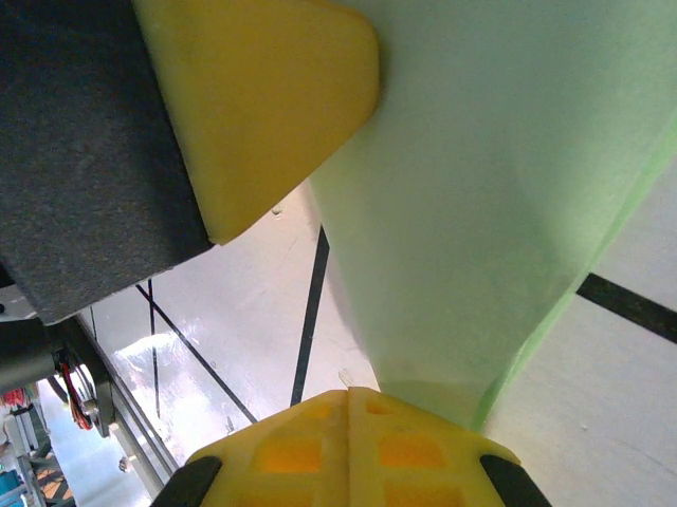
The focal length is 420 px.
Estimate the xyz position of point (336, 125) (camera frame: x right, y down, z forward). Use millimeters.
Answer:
(0, -22, 68)

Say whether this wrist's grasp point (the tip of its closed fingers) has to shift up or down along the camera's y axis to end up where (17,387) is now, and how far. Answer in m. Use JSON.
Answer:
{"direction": "down", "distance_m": 0.066}

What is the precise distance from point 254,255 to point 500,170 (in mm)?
75

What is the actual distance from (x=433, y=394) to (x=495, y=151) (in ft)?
0.162

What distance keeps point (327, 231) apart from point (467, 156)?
3.8cm

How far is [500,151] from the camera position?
0.064 m

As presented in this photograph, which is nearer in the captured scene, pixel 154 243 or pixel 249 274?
pixel 154 243

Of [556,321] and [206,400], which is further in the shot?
[206,400]

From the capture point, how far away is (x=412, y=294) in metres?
0.083

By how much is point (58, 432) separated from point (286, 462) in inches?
29.22

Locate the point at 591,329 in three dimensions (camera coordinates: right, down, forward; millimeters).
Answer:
(37, 10, 61)

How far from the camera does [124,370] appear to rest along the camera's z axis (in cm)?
26.2

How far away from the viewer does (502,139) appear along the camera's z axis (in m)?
0.063

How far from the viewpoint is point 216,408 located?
0.169 meters

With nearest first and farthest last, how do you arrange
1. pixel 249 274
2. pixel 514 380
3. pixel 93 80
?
pixel 93 80, pixel 514 380, pixel 249 274

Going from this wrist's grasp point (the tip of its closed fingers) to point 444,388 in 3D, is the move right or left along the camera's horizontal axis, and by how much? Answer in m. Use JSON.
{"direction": "right", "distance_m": 0.019}

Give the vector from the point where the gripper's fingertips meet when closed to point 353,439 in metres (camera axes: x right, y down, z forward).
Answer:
(0.000, -0.005, -0.025)

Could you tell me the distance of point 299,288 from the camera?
0.357 ft

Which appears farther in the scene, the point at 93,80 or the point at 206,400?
the point at 206,400

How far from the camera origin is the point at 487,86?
0.063 m

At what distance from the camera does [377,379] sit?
0.316 ft

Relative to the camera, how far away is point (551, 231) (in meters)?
0.061

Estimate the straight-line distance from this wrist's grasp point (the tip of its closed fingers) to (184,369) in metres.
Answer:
0.116

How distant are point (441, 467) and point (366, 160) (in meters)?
0.056

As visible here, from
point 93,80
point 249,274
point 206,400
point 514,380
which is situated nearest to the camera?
point 93,80

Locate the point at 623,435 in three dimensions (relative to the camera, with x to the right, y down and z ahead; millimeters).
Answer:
(42, 26, 61)

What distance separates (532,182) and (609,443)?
0.136 ft
